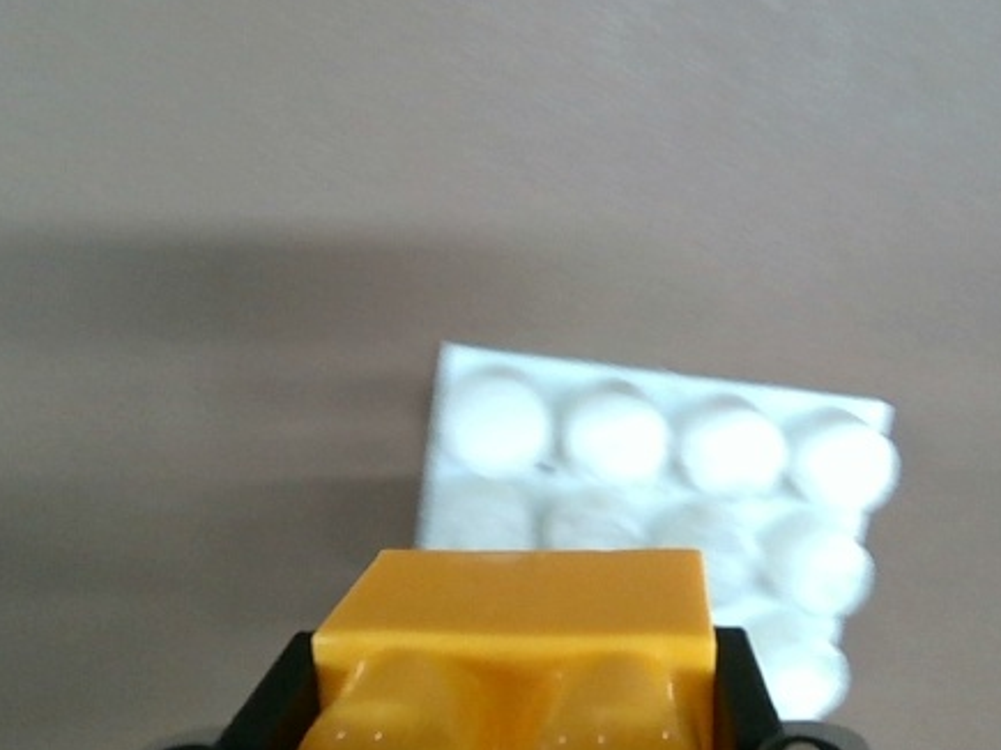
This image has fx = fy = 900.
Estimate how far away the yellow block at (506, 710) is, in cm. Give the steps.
Physical span ≈ 5.6 cm
Edges: (323, 710), (709, 710)
Span in the image = 709 - 323 = 386 px
Depth = focal length · physical span / span in the image = 900 · 5.6 / 386 = 13.1 cm
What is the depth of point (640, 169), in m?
0.240
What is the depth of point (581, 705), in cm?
12.3
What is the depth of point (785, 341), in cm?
25.5
